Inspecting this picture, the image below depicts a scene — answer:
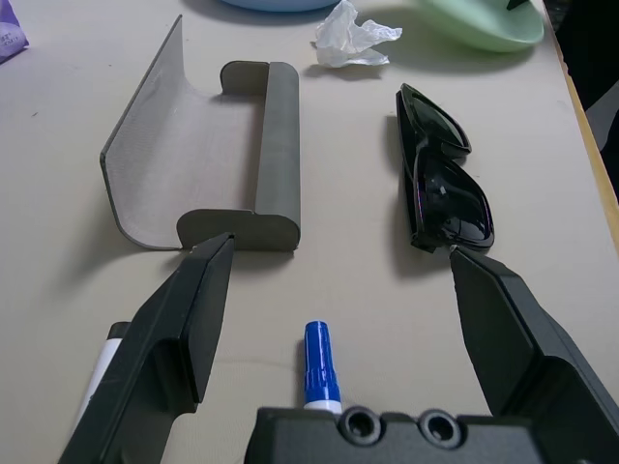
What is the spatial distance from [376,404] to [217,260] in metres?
0.09

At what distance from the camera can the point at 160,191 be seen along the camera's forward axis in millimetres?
217

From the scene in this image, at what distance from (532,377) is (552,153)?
24.8cm

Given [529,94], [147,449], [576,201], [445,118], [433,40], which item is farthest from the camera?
[433,40]

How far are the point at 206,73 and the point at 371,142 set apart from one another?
0.15 m

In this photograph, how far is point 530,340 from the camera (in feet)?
0.26

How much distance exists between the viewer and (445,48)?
37.8 cm

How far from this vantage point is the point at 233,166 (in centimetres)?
23.7

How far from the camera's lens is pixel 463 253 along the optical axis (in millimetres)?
118

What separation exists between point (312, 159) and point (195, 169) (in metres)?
0.07

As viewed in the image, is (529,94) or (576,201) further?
(529,94)

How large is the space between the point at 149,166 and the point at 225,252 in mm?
126

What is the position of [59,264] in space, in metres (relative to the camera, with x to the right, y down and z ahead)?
(-0.121, 0.014, 0.183)

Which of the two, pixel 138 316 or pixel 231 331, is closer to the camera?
pixel 138 316

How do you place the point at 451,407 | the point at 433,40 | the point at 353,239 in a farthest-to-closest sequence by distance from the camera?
1. the point at 433,40
2. the point at 353,239
3. the point at 451,407

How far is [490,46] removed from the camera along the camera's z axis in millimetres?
368

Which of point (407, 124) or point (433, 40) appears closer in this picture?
point (407, 124)

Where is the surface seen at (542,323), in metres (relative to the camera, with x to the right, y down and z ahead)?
(0.052, 0.020, 0.084)

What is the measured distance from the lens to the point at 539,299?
0.614 ft

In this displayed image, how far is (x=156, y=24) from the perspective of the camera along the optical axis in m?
0.38

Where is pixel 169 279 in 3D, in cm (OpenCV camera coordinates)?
(-3.5, 1.1, 9.4)

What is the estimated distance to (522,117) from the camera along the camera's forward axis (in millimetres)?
302

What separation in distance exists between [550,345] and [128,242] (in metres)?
0.19
